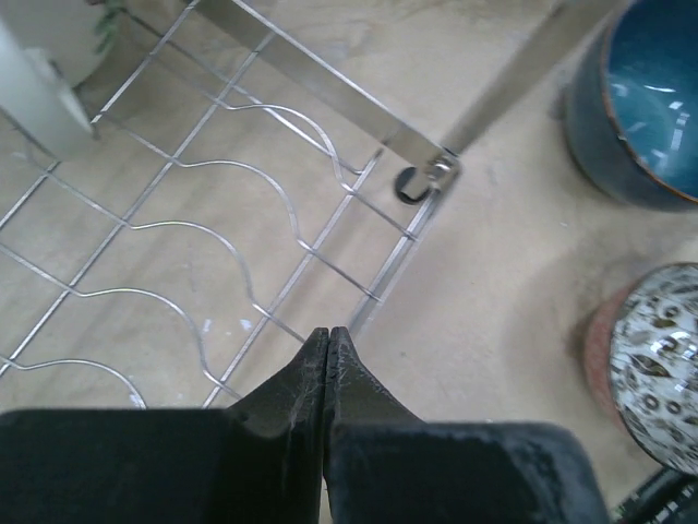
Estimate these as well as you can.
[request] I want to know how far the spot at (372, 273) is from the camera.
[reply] About 10.5 inches.
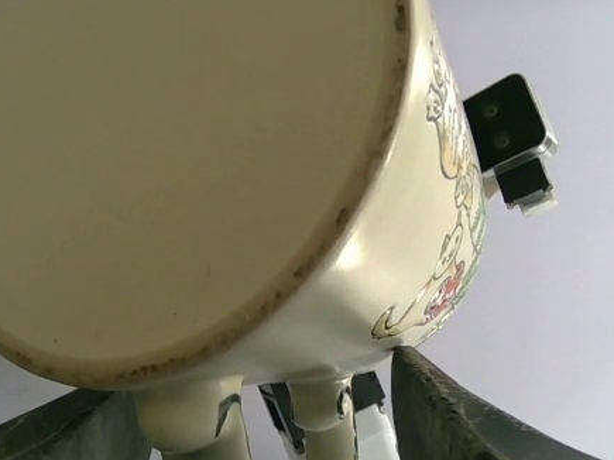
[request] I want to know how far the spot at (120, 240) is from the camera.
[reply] About 3.4 inches.
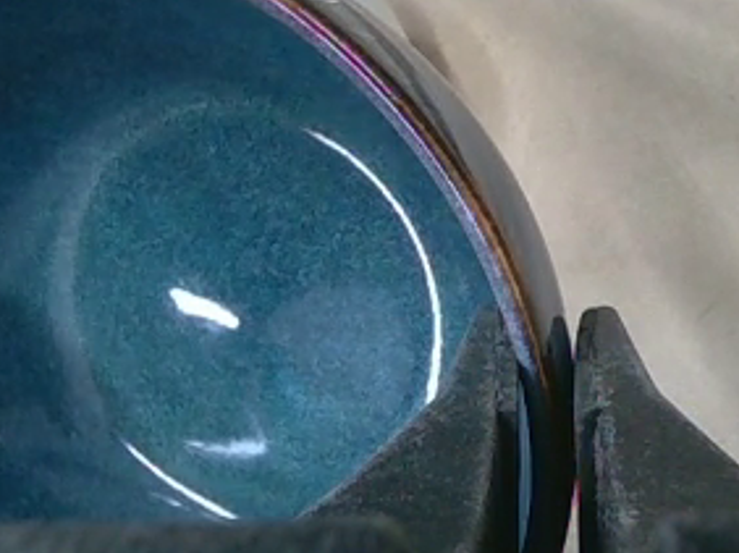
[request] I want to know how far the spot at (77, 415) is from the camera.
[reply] About 7.6 inches.
